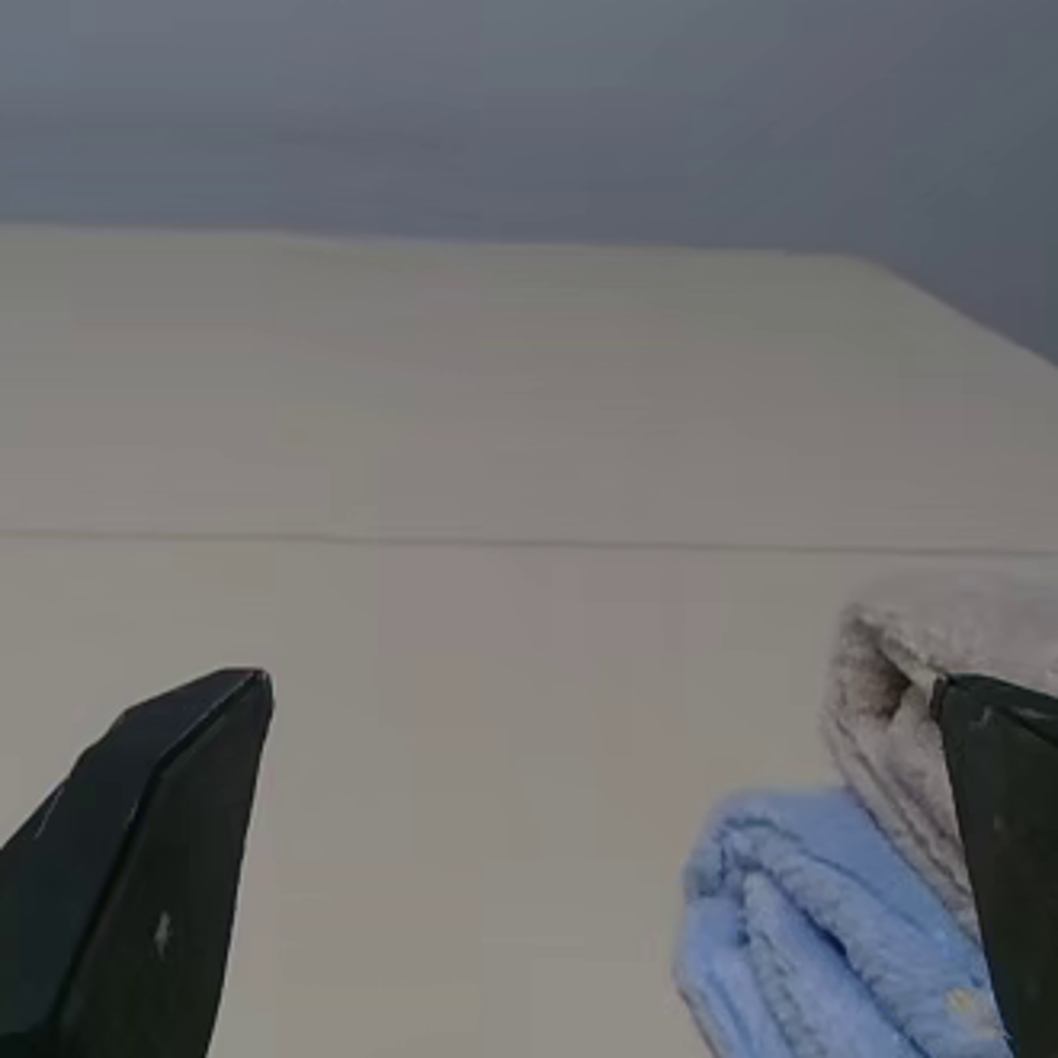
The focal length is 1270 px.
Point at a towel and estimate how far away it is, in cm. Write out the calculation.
Pixel: (835, 985)
Endpoints: (712, 1044), (953, 923)
Apparent size = sqrt((953 - 712)**2 + (1044 - 923)**2) = 270 px
True size ~ 4.4 cm
Depth = focal length * true size / apparent size = 1270 * 4.4 / 270 = 20.7 cm
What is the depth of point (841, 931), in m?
0.197
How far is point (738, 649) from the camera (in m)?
0.364
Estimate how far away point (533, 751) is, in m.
0.306
